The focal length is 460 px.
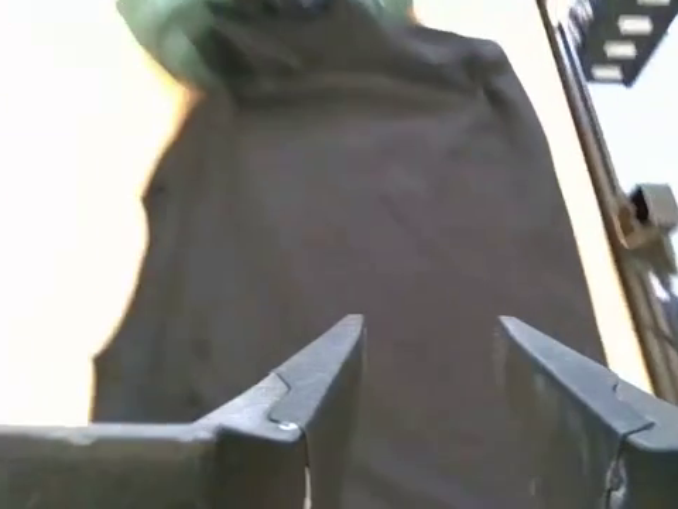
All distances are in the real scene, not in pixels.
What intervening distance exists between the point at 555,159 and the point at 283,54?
308mm

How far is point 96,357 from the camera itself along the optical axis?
36.4cm

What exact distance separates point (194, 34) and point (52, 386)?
0.348 m

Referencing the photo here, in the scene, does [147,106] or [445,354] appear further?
[147,106]

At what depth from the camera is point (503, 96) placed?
477 millimetres

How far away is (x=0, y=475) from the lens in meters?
0.039

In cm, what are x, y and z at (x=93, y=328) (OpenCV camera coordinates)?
(-19.4, 5.9, 37.6)

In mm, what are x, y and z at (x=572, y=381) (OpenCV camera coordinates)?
(37, 20, 69)

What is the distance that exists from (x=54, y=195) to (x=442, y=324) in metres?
0.374

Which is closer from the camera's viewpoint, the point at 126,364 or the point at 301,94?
the point at 126,364

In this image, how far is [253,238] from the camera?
0.408m

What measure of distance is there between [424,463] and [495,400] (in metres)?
0.070

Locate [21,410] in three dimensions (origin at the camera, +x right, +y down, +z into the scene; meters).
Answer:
(-0.230, 0.114, 0.348)

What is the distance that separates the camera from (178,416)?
333mm

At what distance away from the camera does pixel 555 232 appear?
40.2 cm

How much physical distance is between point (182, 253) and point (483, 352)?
26.2 centimetres

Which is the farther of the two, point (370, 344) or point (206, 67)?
point (206, 67)

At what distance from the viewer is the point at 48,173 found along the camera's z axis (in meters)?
0.457

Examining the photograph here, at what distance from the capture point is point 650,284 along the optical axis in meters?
0.374

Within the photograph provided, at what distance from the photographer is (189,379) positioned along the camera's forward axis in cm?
34.7

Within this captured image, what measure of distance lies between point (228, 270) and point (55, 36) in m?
0.398
